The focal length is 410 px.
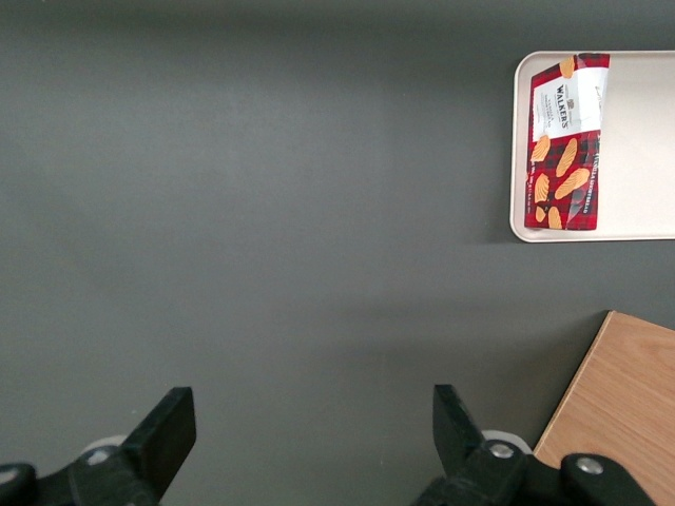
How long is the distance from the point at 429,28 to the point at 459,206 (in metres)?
0.247

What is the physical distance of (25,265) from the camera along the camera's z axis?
583 millimetres

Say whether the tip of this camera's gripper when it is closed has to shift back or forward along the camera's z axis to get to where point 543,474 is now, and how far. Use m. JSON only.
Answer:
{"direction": "back", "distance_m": 0.063}

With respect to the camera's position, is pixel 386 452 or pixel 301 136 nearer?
pixel 301 136

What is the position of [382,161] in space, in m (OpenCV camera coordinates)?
(0.060, -0.138, 0.582)

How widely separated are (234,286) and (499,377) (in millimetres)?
431

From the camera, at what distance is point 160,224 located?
0.583 meters

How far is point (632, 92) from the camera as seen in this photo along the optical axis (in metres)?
0.582

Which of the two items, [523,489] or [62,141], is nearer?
[523,489]

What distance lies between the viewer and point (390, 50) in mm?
561

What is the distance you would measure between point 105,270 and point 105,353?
127 millimetres

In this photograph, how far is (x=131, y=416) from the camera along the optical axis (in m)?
0.624

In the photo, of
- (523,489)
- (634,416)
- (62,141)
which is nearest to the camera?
(523,489)

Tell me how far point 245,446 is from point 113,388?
21.9cm

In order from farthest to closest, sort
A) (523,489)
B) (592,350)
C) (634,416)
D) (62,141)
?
(592,350), (62,141), (634,416), (523,489)

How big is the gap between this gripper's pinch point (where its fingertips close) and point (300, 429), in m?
0.523

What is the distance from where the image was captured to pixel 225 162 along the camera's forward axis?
0.574m

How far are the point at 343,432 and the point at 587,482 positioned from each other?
597mm

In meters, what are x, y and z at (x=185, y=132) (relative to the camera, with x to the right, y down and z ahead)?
(-0.216, -0.175, 0.566)

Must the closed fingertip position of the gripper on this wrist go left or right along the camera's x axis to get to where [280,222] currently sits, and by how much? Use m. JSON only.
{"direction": "left", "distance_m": 0.075}

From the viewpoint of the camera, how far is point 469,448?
111 mm

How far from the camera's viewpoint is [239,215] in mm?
585

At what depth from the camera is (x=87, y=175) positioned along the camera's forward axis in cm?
56.9

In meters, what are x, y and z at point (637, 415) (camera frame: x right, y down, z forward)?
(0.375, 0.199, 0.514)

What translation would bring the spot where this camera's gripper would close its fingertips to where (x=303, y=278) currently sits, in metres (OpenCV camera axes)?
(-0.043, -0.023, 0.439)

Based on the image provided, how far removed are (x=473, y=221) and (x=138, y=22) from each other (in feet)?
1.758

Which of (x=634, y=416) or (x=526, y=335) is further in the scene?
(x=526, y=335)
